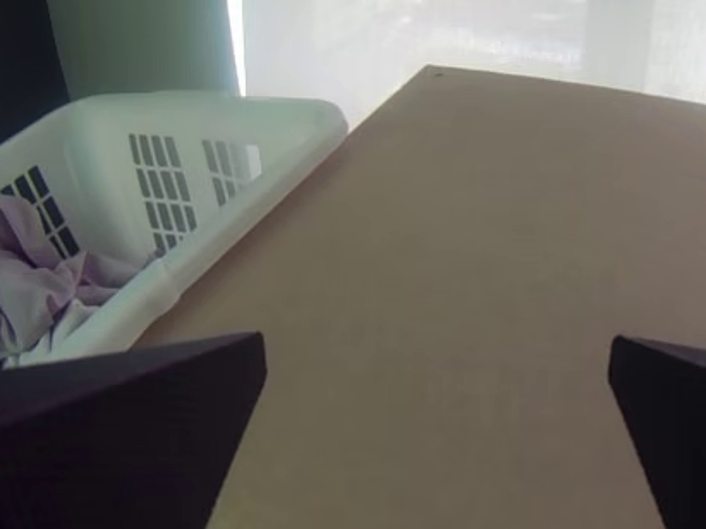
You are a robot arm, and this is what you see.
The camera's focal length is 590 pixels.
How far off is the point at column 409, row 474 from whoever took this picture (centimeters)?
22.8 centimeters

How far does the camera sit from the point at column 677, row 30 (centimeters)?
56.5 centimeters

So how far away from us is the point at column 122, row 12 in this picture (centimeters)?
99.2 centimeters

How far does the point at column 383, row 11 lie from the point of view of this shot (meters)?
0.733 meters

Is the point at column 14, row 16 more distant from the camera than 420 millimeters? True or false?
true

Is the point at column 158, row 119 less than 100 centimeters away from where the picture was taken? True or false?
true

